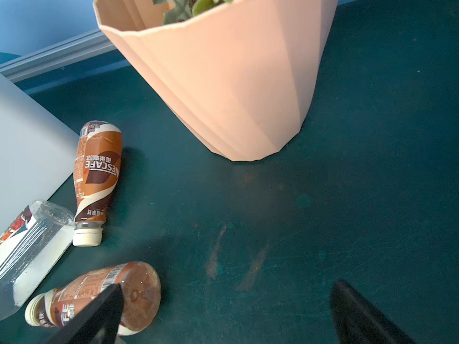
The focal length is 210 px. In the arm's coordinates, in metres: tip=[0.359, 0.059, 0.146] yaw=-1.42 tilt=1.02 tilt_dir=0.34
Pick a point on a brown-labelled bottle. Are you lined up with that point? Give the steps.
Brown-labelled bottle: at (141, 293)
Going straight down, the gripper lands at: (256, 301)
Gap right in the picture ~ -0.101 m
Gap up in the picture ~ 0.006 m
Picture right, in the arm's axes = (cos(yaw), sin(yaw)) = (cos(-1.42), sin(-1.42)) = (0.150, -0.989)
Picture up, in the arm's axes = (-sin(yaw), cos(yaw)) = (0.989, 0.150)
Move = gap right * picture right + gap up * picture up = -0.101 * (0.150, -0.989) + 0.006 * (0.989, 0.150) = (-0.009, 0.101) m
Goal = tip + move = (0.359, 0.059) + (-0.009, 0.101) = (0.350, 0.160) m
Distance to move = sqrt((-0.009)**2 + 0.101**2) = 0.101 m
Lined up (within 0.02 m)? 0.101 >= 0.02, so no
